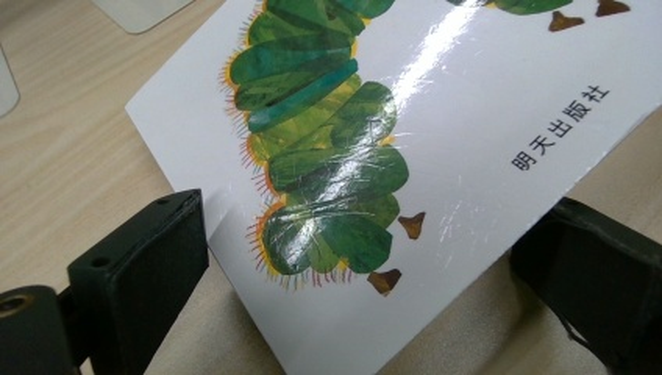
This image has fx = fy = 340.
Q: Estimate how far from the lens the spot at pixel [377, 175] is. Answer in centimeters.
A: 7.8cm
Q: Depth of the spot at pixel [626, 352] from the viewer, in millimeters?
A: 59mm
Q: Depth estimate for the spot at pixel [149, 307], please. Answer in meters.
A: 0.064m
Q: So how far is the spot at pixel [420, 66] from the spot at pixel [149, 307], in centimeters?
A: 8.5cm
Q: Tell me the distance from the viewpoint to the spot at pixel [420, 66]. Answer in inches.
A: 3.5in
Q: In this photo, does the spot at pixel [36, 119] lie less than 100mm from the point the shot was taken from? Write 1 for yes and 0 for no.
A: 0
